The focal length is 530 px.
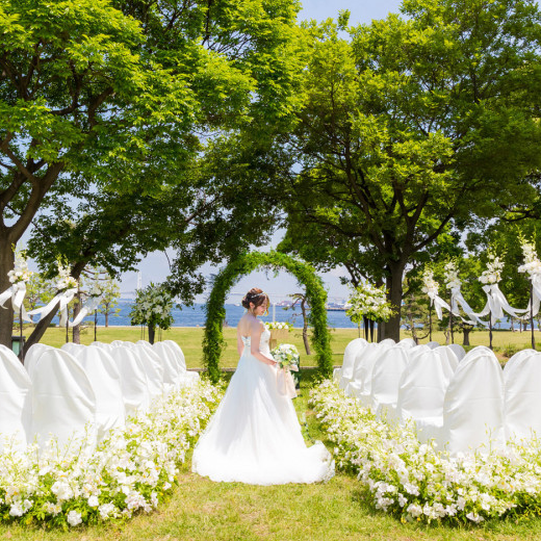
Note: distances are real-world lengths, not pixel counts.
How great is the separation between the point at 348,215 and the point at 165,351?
48.2 ft

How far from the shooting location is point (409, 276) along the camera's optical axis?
2124 centimetres

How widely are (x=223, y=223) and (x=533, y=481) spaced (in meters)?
15.2

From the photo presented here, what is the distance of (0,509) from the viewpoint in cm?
462

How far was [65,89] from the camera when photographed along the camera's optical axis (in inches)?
601

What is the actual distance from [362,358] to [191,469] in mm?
3675

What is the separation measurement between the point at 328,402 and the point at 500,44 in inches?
561

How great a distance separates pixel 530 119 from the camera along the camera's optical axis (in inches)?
656

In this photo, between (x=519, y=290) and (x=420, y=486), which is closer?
(x=420, y=486)

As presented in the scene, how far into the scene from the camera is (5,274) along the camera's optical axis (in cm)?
1319

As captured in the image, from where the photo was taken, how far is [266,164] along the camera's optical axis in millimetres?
19134

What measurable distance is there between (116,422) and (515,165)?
14.8 metres

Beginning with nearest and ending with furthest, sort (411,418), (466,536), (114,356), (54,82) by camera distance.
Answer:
(466,536) → (411,418) → (114,356) → (54,82)

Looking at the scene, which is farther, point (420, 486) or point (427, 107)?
point (427, 107)

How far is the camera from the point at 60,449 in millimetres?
4938

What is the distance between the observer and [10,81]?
14102 mm

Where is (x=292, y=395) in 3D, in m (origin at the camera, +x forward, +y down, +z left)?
(6.97, 1.67, -0.30)

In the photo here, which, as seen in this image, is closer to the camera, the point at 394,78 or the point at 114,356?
the point at 114,356

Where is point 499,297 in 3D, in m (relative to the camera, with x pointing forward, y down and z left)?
(12.47, 0.63, -5.45)

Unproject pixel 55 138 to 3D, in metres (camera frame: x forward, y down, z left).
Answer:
(11.03, -2.75, 4.48)

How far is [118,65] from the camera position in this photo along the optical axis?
1079cm

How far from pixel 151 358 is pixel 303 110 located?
11.4 m

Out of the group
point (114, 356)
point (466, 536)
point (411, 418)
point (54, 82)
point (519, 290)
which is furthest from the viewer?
point (519, 290)
